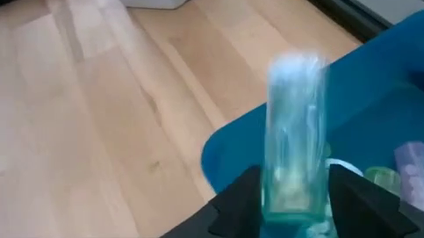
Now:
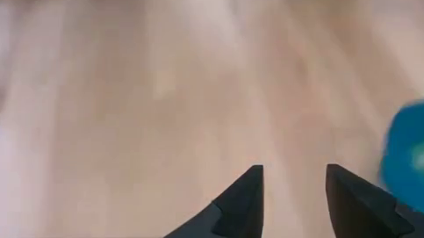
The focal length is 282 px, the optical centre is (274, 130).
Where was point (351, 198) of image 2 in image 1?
on the gripper
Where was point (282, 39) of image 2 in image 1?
[130, 76]
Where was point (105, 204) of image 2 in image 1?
out of view
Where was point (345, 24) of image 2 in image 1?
[197, 43]
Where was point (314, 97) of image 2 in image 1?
[167, 132]
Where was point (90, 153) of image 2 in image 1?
out of view
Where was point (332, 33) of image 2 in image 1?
[183, 57]
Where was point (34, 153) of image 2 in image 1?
out of view
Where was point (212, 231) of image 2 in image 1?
on the gripper
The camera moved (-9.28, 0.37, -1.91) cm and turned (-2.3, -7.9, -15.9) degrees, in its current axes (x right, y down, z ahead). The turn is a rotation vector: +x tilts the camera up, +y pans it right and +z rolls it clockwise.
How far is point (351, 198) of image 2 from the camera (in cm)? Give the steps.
Same point in image 1: it moves with the camera, so can't triangulate
Estimated depth ≈ 8.3 cm
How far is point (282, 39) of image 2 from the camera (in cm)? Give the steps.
Same point in image 1: (130, 76)
Lens distortion: small
With the camera's turn undone = (130, 76) rotated by (2.3, 7.9, 15.9) degrees = (195, 37)
Shift in x = 195 − 282 = -87 px
Pixels from centre = 195 − 274 = -79 px
Depth = (focal length × move right − pixels from centre × move ahead) / shift = (282 × (-9.28) − (-79) × (-1.91)) / (-87) = (-2616.96 − 150.89) / (-87) = -2767.85 / (-87) = 31.8 cm
